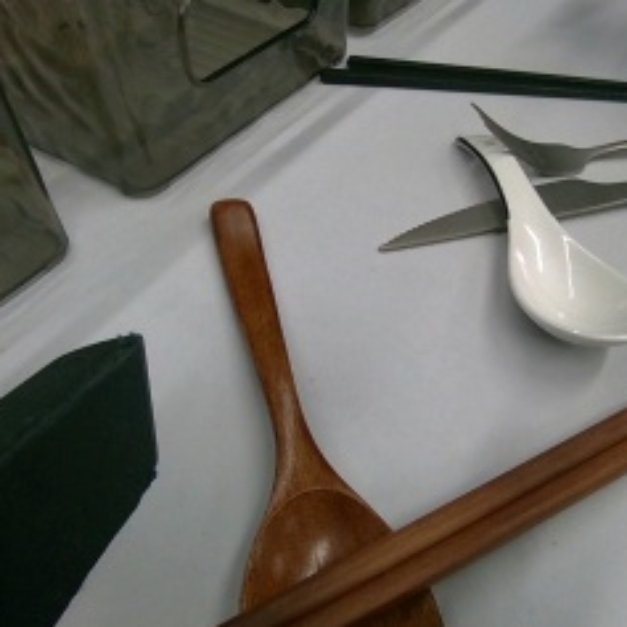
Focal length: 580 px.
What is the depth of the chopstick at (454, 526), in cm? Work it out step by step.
Physical span ≈ 1.4 cm
Endpoints: (443, 505), (471, 559)
Span in the image = √((471 − 443)² + (559 − 505)²) = 61 px
Distance from the camera = focal length × physical span ÷ span in the image = 580 × 1.4 ÷ 61 = 13.3 cm
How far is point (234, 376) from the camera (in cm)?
17.4
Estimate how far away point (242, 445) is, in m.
0.160
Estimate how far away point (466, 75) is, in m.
0.300
